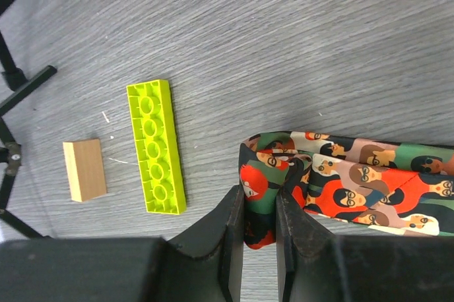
### how long the small wooden block @ (81, 151) is?
A) 26 millimeters
B) 50 millimeters
C) 14 millimeters
B) 50 millimeters

### What is the distance between the camera and the small wooden block @ (81, 151)?
A) 234 millimeters
B) 383 millimeters
C) 143 millimeters
A) 234 millimeters

